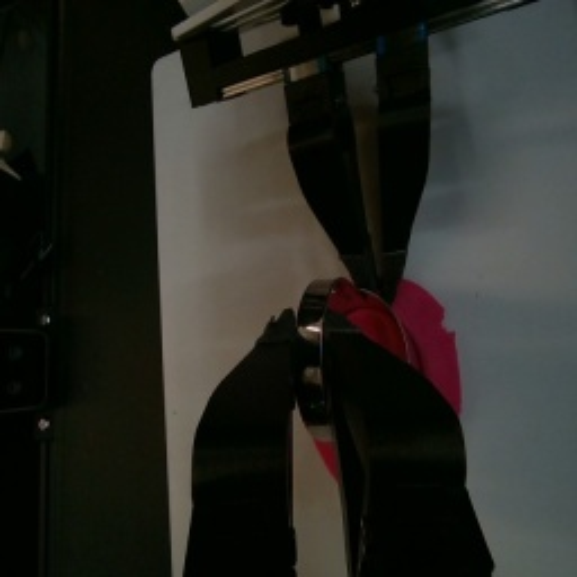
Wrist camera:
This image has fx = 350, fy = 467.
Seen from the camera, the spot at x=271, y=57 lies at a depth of 128 mm.
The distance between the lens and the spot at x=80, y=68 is 251 mm.
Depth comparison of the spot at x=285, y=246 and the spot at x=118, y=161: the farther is the spot at x=118, y=161.
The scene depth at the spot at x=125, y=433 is 216 mm.
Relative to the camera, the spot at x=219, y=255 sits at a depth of 211 mm.
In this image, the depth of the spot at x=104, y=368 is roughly 224 mm.
